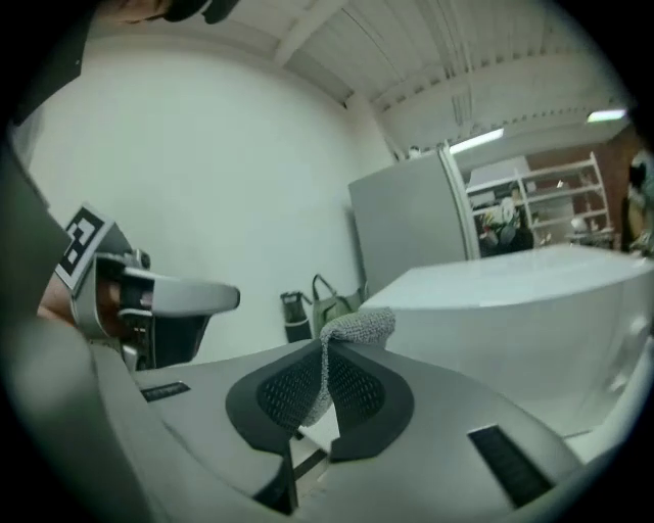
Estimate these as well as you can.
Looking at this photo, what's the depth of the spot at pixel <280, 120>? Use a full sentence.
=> The depth of the spot at pixel <280, 120> is 75 cm.
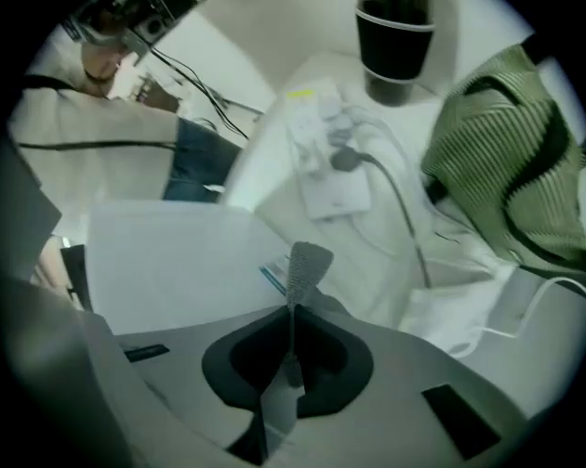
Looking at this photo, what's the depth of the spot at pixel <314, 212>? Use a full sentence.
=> The depth of the spot at pixel <314, 212> is 20 cm.
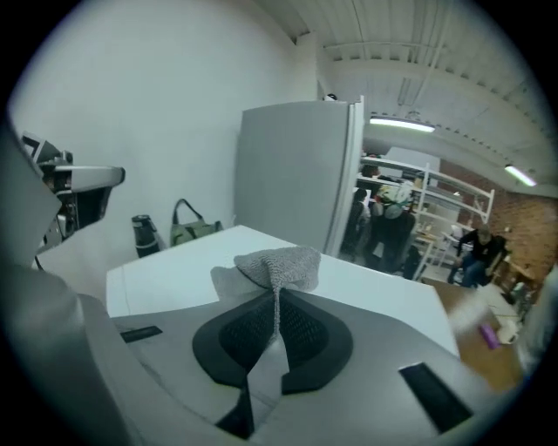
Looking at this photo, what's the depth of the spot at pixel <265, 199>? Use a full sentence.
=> The depth of the spot at pixel <265, 199> is 67 cm.
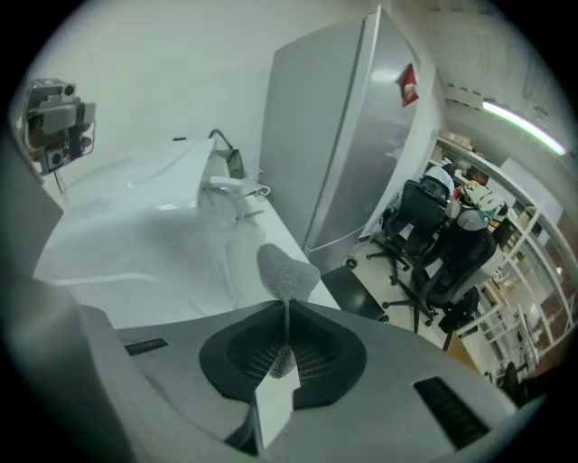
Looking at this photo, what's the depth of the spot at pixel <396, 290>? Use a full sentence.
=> The depth of the spot at pixel <396, 290> is 156 cm.
